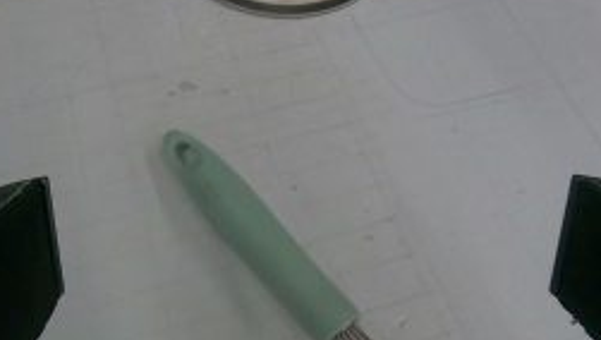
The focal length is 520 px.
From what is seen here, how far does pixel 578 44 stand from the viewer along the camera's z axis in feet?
1.111

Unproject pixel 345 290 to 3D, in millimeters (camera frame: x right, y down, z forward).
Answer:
(20, 56, 243)

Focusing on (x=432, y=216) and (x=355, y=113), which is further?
(x=355, y=113)

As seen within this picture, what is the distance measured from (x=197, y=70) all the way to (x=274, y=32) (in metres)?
0.054

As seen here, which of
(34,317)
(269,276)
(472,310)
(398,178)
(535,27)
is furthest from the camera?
(535,27)

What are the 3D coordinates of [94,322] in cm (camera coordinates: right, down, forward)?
(-9.1, 6.7, 22.0)

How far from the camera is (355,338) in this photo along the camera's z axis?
0.732 ft

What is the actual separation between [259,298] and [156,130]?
103mm

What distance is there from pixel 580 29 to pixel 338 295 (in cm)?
24.8

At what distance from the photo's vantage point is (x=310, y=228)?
0.256 metres

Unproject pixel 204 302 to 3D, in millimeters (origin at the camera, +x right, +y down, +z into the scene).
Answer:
(-44, 60, 232)

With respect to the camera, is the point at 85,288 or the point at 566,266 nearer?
the point at 566,266

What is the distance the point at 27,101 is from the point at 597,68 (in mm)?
332

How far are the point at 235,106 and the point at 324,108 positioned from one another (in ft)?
0.160

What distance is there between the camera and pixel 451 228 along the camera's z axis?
0.875ft

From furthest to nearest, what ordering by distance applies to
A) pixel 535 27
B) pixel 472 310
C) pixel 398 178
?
pixel 535 27 > pixel 398 178 > pixel 472 310

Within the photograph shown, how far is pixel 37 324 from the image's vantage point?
3.15 inches

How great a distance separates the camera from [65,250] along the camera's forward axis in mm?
233

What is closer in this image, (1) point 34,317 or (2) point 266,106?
(1) point 34,317

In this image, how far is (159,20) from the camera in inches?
12.04

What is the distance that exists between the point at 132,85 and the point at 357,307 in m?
0.167

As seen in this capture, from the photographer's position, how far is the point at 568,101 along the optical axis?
12.44 inches

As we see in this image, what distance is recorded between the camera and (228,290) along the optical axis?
0.235m
